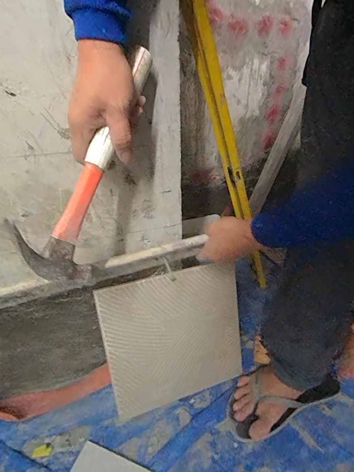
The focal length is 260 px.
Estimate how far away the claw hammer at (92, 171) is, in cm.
31.0
